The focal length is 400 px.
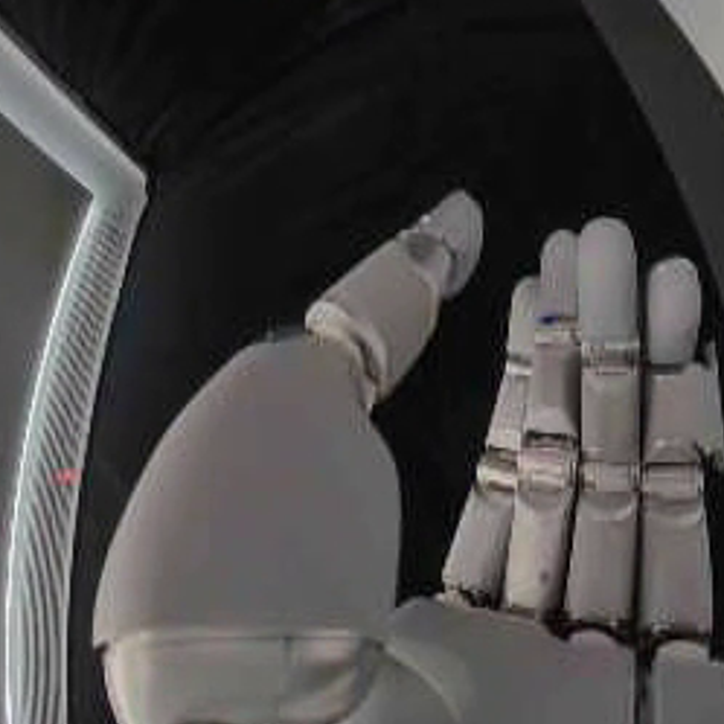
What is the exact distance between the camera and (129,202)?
5.305 ft

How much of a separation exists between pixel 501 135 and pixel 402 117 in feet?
0.914

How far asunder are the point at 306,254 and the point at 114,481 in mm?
966

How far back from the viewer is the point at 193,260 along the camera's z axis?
1295mm

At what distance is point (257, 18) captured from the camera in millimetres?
1160

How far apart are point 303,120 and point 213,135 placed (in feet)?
1.749

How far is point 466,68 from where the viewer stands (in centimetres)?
88.1

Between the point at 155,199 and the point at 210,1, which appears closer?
the point at 210,1

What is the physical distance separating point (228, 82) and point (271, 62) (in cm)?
19.3

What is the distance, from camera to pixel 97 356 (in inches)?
58.73

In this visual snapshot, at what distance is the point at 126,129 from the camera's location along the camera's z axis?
1.462 meters

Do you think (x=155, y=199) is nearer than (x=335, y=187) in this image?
No

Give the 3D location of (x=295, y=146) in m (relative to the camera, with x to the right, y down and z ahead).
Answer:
(-0.213, -0.520, 1.149)

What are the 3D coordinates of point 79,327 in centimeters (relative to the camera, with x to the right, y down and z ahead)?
(-116.8, -12.0, 144.0)

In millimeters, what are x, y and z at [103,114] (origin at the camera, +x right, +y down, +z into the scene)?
(-1089, -802, 1363)

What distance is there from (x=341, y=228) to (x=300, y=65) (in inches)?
26.68

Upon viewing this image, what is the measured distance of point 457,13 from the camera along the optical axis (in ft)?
3.113

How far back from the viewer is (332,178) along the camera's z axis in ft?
3.349

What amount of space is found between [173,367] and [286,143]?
65.8cm

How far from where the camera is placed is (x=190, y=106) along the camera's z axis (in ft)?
4.735
